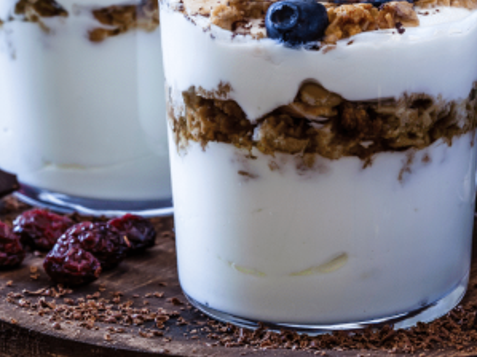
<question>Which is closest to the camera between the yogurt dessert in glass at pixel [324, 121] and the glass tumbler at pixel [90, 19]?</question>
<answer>The yogurt dessert in glass</answer>
